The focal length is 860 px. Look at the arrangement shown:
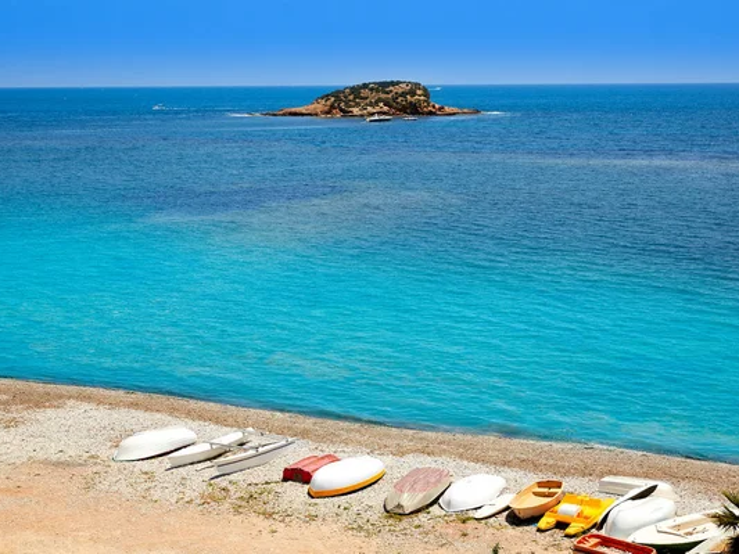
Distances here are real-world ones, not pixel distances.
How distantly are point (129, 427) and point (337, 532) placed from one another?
958 centimetres

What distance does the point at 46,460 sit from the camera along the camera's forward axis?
23.6 m

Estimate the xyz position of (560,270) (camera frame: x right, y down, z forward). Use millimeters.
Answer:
(9418, -307, 42569)

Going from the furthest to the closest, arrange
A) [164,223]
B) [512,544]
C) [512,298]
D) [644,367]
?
[164,223] → [512,298] → [644,367] → [512,544]

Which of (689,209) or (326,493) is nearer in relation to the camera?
(326,493)

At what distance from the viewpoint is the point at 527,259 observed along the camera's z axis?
45057 mm

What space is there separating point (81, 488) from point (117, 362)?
1162cm

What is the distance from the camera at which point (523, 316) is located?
36132 millimetres

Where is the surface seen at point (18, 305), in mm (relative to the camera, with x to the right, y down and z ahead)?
(-16300, 1321, 39926)

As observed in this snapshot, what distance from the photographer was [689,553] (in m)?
17.5

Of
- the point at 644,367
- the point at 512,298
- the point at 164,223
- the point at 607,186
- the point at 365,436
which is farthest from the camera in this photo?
the point at 607,186

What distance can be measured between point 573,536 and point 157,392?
16.6 meters

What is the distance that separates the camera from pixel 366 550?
18.5 m

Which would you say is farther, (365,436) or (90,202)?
(90,202)

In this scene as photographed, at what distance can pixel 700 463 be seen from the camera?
23988 mm

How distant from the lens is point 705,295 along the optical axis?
37.9 metres

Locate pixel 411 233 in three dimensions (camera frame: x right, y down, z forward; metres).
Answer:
(2.54, -2.66, 52.65)

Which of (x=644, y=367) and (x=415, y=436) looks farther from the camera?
(x=644, y=367)

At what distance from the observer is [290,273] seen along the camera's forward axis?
4393cm

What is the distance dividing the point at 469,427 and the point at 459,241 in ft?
78.9

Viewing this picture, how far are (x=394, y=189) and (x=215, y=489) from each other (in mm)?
51942

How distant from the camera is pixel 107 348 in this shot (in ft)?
113

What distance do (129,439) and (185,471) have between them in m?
2.18
